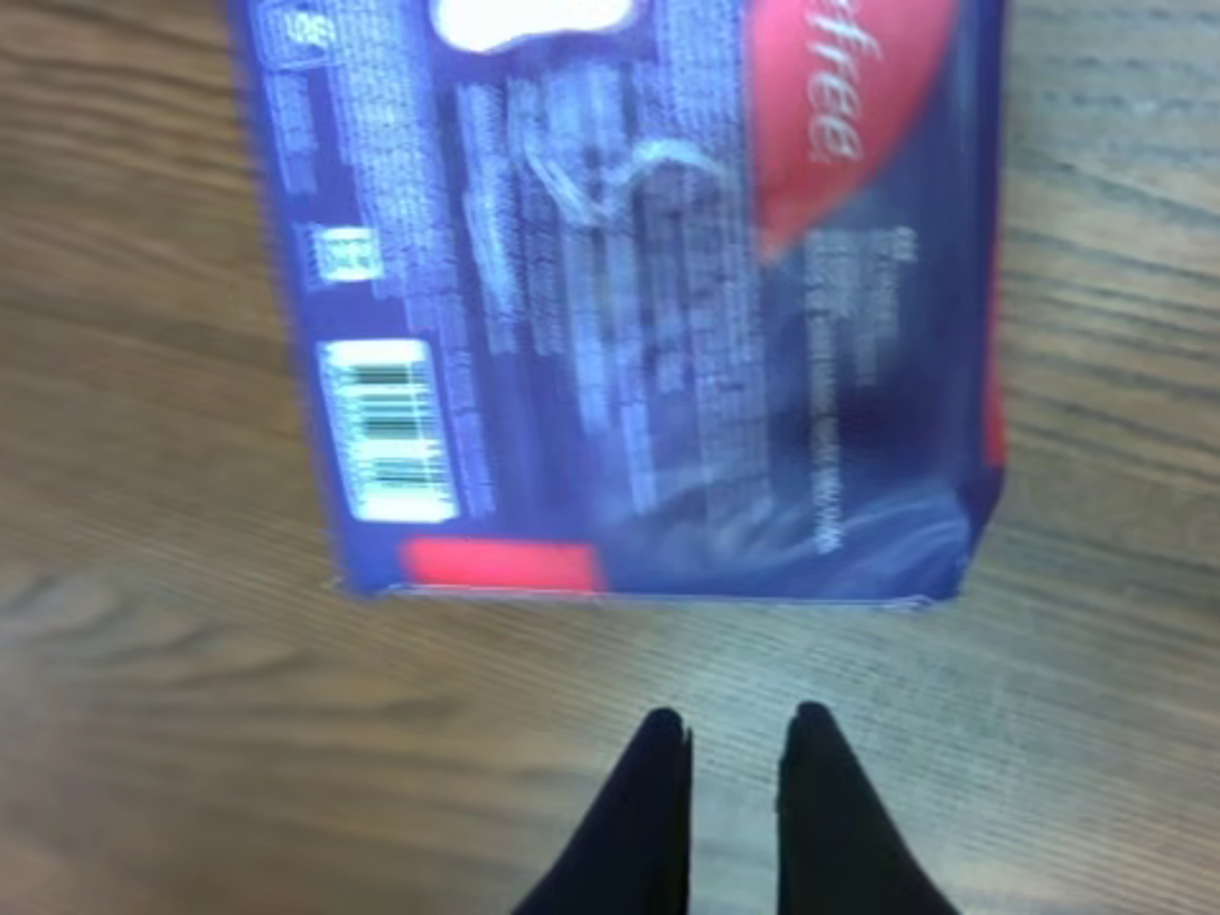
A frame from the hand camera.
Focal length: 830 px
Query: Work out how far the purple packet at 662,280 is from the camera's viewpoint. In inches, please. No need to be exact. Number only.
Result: 5
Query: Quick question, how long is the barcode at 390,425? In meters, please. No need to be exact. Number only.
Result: 0.03
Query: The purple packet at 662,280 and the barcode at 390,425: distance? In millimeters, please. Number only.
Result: 56
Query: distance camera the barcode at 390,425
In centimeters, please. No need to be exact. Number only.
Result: 14
